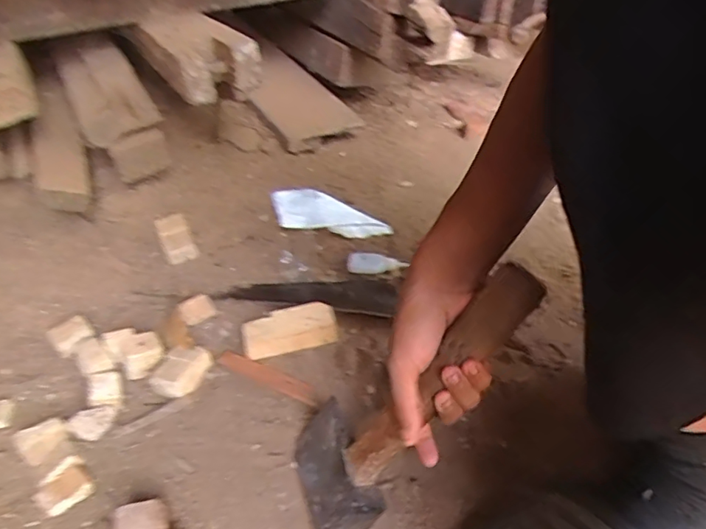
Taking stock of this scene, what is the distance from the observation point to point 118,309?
675 mm

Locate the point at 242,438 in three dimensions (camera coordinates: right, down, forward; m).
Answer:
(-0.109, 0.172, 0.535)

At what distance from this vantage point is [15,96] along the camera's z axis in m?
0.658

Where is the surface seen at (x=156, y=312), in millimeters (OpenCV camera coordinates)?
(-246, 60, 679)

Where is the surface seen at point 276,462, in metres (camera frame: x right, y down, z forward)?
(-0.073, 0.188, 0.516)

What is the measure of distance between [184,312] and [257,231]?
0.193m

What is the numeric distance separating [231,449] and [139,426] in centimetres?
10.0

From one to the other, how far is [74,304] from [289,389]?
30.0cm

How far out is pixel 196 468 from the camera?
0.511 m

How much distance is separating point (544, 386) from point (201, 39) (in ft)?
2.132

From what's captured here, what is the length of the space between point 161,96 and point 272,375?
0.593m

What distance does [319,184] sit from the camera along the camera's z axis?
0.903m

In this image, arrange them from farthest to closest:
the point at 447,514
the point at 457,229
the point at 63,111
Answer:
the point at 63,111
the point at 447,514
the point at 457,229

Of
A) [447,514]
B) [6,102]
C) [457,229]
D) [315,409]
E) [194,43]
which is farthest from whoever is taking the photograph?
[194,43]

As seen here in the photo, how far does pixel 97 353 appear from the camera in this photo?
591mm

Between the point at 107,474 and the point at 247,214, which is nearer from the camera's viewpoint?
the point at 107,474

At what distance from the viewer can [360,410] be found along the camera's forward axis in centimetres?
56.2

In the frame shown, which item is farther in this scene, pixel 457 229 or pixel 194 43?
pixel 194 43

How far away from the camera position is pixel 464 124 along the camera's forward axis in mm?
1097

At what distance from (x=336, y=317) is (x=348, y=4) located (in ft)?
2.306

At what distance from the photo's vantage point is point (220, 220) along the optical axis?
782 millimetres

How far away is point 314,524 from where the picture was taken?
445mm

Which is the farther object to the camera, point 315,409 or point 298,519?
point 315,409
